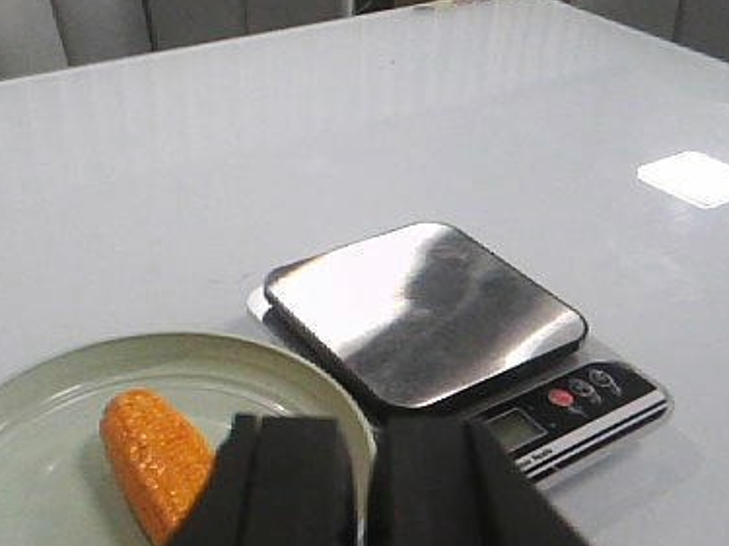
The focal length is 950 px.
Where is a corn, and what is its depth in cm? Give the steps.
Pixel: (158, 453)
Edge pixels: (122, 486), (187, 421)
Span in the image = √((187 − 122)² + (486 − 421)²) = 92 px
Physical span ≈ 3.7 cm
Depth = focal length × physical span / span in the image = 950 × 3.7 / 92 = 38.2 cm
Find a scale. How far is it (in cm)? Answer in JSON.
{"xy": [413, 313], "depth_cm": 50.5}
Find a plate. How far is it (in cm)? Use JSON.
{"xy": [28, 545], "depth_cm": 40.1}
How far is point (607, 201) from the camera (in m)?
0.706
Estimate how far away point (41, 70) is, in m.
1.110
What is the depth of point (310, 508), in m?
0.091
